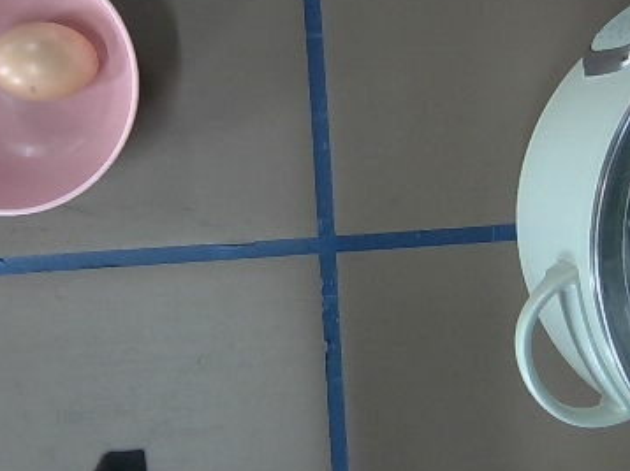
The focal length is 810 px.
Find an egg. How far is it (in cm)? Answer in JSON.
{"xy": [37, 60], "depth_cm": 42.6}
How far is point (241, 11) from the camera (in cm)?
46.8
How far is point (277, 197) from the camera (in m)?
0.475
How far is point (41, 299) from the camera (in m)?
0.475
